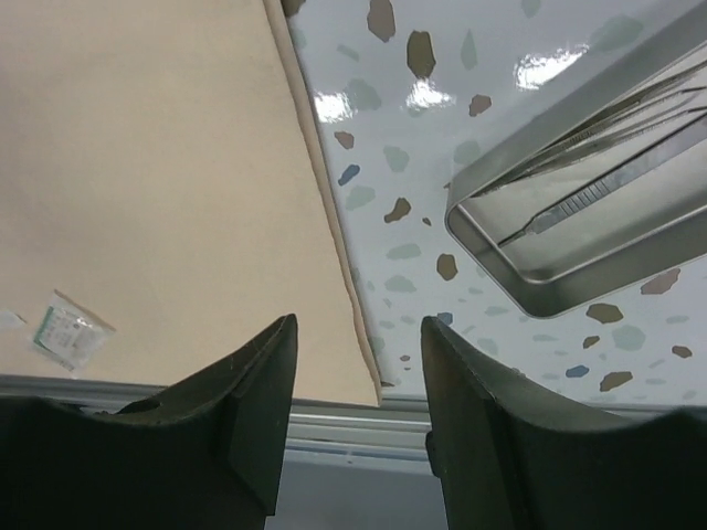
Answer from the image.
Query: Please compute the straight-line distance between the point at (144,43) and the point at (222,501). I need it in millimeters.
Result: About 211 millimetres
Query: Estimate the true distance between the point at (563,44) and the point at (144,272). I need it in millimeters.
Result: About 293 millimetres
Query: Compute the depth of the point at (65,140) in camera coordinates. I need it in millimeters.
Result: About 250 millimetres
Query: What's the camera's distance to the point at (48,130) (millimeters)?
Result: About 248 millimetres
